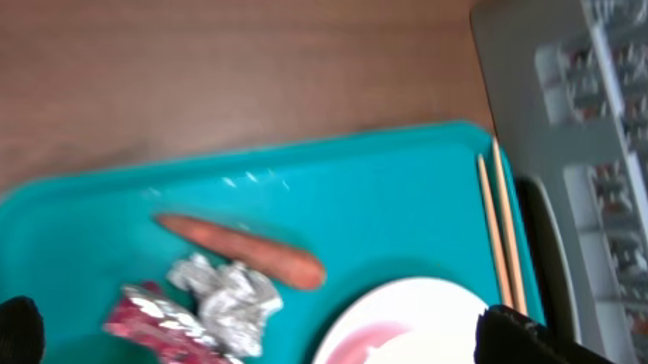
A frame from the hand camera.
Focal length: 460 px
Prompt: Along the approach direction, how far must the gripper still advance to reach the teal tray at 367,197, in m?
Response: 0.247 m forward.

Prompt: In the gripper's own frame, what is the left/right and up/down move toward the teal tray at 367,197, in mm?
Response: Move the gripper 85 mm to the right and 114 mm down.

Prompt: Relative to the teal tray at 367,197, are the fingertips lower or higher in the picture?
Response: The fingertips are lower in the picture.

